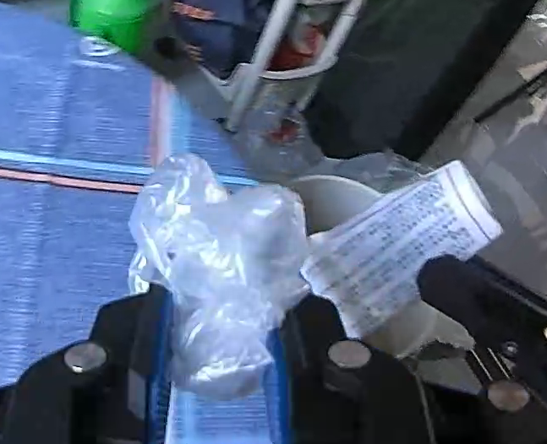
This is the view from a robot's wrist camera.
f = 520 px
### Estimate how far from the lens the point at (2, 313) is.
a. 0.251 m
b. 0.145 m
a

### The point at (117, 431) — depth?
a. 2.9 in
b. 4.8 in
a

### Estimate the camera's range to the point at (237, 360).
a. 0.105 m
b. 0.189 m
a

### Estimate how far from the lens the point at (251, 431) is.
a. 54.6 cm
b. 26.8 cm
b

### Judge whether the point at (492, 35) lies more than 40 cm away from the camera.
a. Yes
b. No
a

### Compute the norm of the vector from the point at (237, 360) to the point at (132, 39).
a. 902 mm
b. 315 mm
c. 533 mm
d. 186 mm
a

